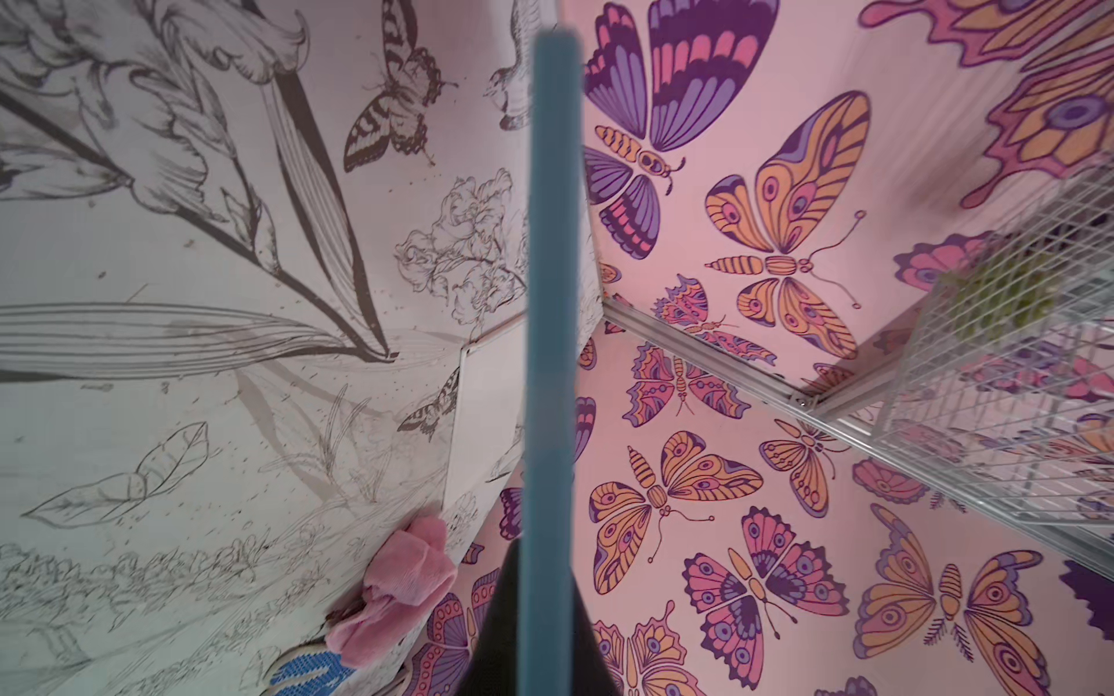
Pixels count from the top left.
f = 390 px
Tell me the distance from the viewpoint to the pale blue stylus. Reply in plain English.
Depth: 56 mm.
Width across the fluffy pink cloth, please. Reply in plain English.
Best guess: 82 mm.
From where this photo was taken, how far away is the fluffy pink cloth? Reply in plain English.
The depth is 413 mm.
